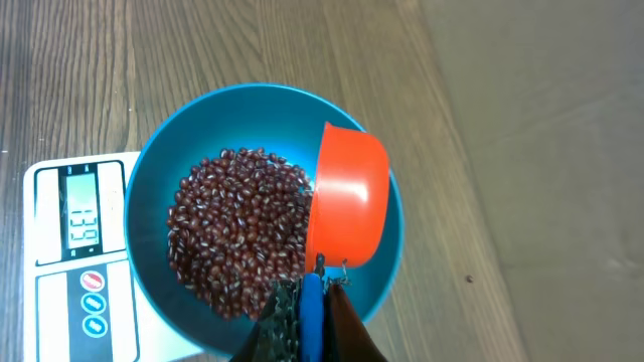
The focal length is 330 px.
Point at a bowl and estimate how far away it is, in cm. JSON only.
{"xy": [269, 116], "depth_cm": 23.9}
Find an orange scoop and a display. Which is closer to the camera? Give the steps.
Orange scoop: pixel (347, 214), depth ≈ 12.1 cm
Display: pixel (82, 185), depth ≈ 23.2 cm
Comparison: 12.1 < 23.2
Closer to the camera: orange scoop
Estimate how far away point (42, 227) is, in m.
0.218
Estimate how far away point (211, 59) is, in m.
0.321
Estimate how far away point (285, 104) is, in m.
0.230
